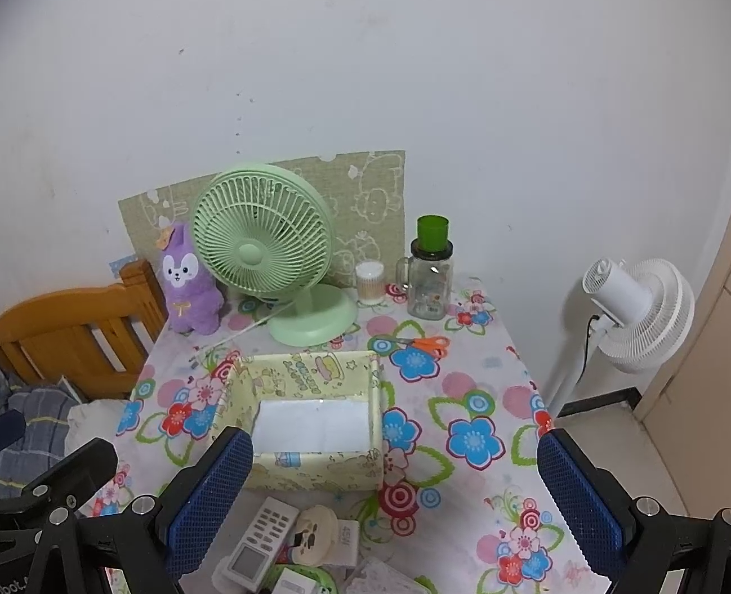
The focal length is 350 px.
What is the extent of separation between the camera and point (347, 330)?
62.9 centimetres

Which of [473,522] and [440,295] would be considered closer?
[473,522]

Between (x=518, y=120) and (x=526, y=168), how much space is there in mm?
106

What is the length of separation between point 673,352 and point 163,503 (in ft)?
2.703

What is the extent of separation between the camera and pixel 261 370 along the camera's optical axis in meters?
0.459

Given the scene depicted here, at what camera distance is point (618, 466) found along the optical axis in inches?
37.66

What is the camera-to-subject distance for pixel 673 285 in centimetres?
53.2

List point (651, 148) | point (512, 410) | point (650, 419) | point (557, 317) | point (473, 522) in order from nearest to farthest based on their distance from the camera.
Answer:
point (473, 522) < point (512, 410) < point (651, 148) < point (557, 317) < point (650, 419)

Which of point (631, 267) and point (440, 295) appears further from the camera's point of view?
point (631, 267)

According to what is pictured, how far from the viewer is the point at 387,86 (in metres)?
0.526

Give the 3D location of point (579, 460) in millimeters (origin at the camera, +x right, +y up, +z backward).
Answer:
(59, -44, -75)

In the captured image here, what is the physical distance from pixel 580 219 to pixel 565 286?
18.9 centimetres

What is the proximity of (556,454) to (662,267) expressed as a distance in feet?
2.642

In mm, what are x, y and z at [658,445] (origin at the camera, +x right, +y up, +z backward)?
(1205, -581, -946)

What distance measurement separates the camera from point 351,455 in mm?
324

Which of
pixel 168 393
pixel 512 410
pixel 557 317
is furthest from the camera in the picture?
pixel 557 317

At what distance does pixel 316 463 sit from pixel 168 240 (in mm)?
527

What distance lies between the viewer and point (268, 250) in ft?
1.465

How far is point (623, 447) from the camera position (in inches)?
39.87

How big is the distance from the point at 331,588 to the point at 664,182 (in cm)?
108.9

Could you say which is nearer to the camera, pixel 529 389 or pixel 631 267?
pixel 529 389

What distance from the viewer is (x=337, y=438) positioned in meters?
0.437

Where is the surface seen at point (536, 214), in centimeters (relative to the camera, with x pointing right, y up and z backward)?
(37.0, 18.9, -68.0)
